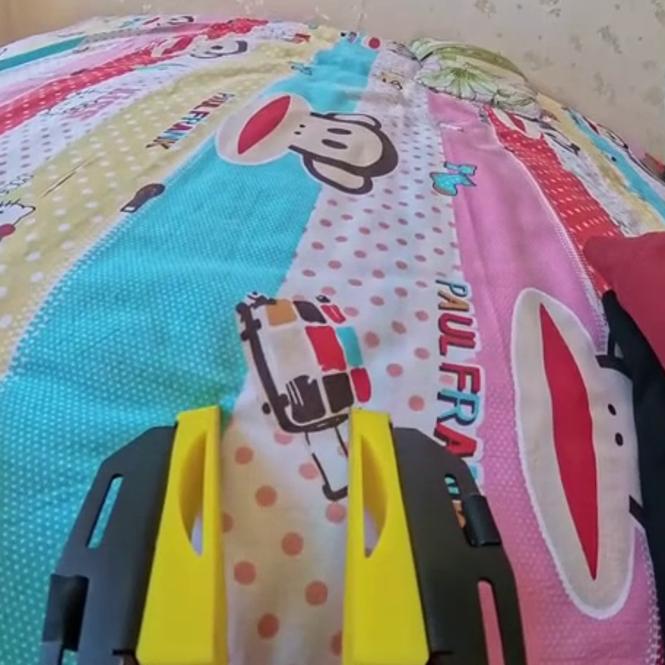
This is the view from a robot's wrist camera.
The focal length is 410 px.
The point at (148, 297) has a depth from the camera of 21cm.
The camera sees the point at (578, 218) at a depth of 43cm.
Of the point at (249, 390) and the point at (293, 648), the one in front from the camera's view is the point at (293, 648).
